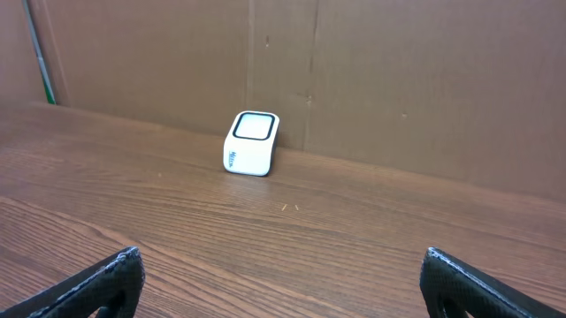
**Question:** the white barcode scanner, width
(in cm) Roughly is fine. Tell me briefly.
**Answer:** Probably around 9 cm.

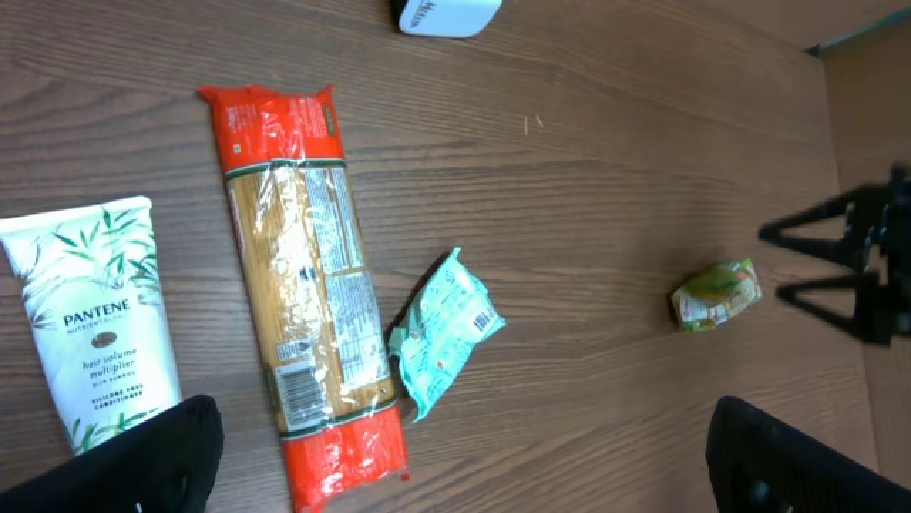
**Question:** the green tea packet at x=719, y=292, width
(in cm) Roughly is fine. Tell me briefly.
**Answer:** Probably around 6 cm.

